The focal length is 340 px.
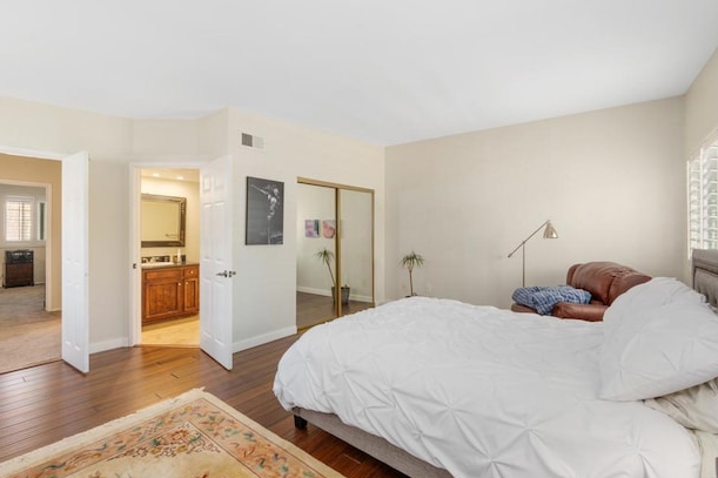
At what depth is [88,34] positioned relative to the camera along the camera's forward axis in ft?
7.61

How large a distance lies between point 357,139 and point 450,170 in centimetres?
146

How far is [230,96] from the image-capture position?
3407 millimetres

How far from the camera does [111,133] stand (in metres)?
3.87

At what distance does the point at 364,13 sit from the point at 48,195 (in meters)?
6.11

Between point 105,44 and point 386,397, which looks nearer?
point 386,397

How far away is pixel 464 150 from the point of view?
4.82 meters

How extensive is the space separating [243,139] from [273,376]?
2495 mm

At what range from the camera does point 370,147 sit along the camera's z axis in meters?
5.49

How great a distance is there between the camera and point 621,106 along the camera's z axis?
3748 millimetres

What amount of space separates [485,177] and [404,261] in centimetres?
170

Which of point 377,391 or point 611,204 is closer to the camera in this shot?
point 377,391

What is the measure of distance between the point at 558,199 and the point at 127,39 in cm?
448

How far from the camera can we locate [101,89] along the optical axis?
125 inches

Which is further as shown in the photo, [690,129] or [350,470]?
[690,129]

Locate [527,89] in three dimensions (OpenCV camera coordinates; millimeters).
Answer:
(1642, -1459, 3336)

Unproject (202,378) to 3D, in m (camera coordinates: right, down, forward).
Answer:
(-1.41, 1.26, 3.10)

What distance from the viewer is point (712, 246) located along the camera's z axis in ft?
9.18

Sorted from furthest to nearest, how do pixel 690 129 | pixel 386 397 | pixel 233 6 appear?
1. pixel 690 129
2. pixel 233 6
3. pixel 386 397

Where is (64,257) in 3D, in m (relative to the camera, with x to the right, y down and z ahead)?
(-3.12, 0.20, 3.64)

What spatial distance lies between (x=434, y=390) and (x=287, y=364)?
3.43 ft

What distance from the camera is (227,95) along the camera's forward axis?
3.37 meters

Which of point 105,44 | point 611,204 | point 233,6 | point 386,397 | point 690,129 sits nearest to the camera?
point 386,397
